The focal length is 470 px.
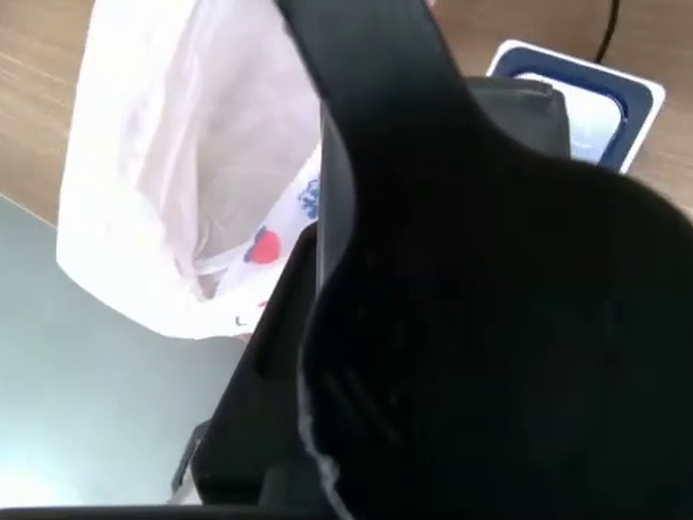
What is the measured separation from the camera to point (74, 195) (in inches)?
12.27

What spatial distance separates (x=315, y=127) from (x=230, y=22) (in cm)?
11.0

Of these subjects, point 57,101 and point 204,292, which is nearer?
point 204,292

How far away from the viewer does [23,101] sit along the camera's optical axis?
52.0 cm

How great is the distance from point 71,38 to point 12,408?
47.14 inches

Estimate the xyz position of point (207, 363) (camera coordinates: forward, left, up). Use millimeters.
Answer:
(1179, 341, -254)

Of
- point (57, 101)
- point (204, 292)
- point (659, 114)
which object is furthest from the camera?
point (57, 101)

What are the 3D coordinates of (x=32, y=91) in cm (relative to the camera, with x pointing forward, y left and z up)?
(51.9, 33.7, 18.1)

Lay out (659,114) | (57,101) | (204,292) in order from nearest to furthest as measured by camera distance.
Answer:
(659,114), (204,292), (57,101)

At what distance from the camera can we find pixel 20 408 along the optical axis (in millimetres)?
1313

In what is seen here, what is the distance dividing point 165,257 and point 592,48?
1.129 feet

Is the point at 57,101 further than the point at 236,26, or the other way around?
the point at 57,101

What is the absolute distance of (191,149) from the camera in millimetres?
395

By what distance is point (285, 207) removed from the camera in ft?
1.231

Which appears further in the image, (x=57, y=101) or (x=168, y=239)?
(x=57, y=101)

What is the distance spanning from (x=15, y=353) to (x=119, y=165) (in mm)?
1330

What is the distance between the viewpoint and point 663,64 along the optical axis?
1.017 feet

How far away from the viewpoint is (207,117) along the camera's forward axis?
15.78 inches

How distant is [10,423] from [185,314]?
52.05 inches

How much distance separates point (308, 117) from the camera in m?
0.390

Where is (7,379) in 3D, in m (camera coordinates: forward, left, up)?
(1.351, 0.940, -0.332)

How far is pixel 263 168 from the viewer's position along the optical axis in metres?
0.392

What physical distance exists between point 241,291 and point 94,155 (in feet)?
0.436
